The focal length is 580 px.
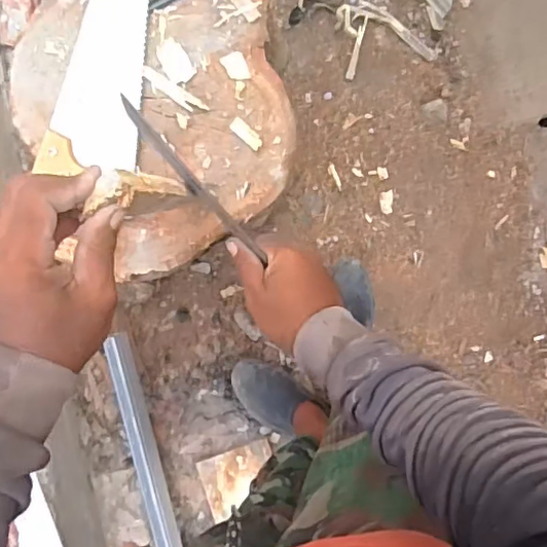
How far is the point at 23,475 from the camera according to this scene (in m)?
0.363

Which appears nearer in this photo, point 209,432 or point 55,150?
point 55,150

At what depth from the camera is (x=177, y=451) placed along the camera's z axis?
1.296 m

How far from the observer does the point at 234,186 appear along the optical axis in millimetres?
730

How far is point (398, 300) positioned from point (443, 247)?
0.161 m

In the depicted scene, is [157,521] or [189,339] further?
[189,339]

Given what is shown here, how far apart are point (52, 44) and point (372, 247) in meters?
0.803

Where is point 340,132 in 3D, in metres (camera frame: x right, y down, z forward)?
(0.152, -0.320, 1.289)

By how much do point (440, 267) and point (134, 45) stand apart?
86.0 cm

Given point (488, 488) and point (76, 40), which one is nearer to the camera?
point (488, 488)

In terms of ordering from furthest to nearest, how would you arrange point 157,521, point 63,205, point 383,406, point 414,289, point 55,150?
point 414,289, point 157,521, point 55,150, point 383,406, point 63,205

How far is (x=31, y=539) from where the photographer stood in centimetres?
105.6

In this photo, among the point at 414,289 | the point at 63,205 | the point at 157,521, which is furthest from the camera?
the point at 414,289

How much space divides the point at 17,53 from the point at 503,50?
1.099 meters

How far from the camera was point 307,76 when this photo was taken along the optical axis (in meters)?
1.268

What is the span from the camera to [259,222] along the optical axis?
1.311 metres

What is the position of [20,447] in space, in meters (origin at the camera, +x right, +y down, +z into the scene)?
(-0.150, 0.102, 0.358)

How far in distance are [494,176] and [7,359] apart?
1.194 metres

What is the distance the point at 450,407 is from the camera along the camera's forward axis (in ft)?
1.457

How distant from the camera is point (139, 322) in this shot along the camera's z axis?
50.79 inches

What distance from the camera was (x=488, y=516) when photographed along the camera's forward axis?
0.393 m

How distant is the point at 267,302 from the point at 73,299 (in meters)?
0.212

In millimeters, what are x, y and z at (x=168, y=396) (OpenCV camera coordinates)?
(-227, 263, 1293)
